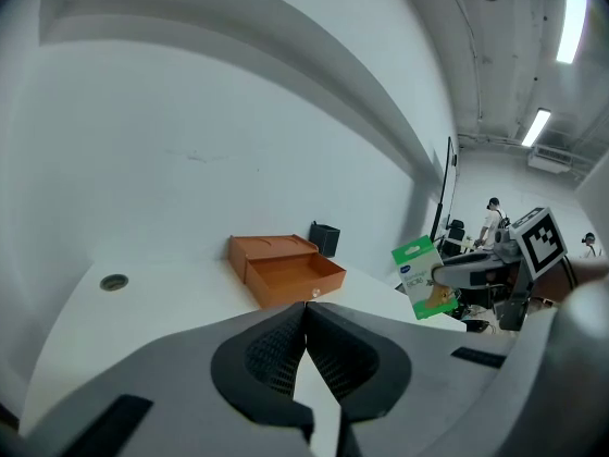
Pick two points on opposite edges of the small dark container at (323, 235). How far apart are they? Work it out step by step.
Real size ≈ 15.0 cm
Edge pixels: (309, 236), (337, 243)
Apparent size = √((337 - 309)² + (243 - 236)²) = 29 px
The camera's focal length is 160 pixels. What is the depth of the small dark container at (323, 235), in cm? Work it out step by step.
Depth = focal length · real size / apparent size = 160 · 15.0 / 29 = 82.8 cm
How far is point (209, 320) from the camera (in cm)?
31.7
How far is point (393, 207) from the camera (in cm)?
152.0
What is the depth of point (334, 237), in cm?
85.6
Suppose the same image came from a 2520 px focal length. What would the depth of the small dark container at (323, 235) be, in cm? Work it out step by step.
Depth = focal length · real size / apparent size = 2520 · 15.0 / 29 = 1303.4 cm
